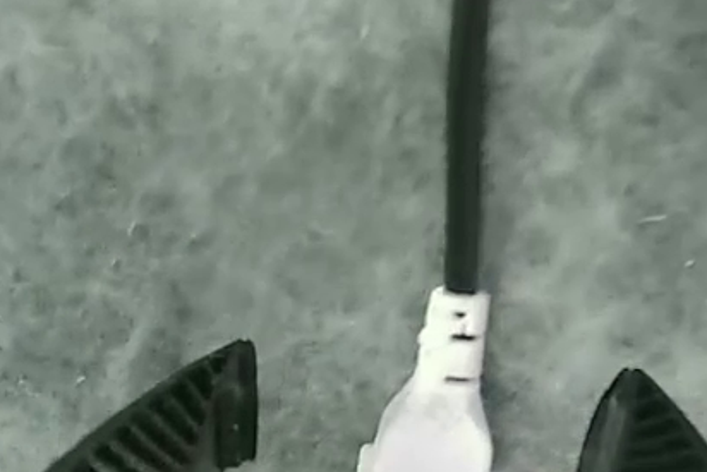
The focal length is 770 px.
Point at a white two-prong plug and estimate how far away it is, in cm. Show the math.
Position in the image: (426, 464)
Edge pixels: (377, 433), (489, 428)
Size in the image = √((489 − 377)² + (433 − 428)²) = 112 px
Actual size ≈ 1.9 cm
Depth = focal length × actual size / size in the image = 770 × 1.9 / 112 = 13.1 cm
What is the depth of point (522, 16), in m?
0.117
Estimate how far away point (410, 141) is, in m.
0.125
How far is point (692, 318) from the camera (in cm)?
12.5
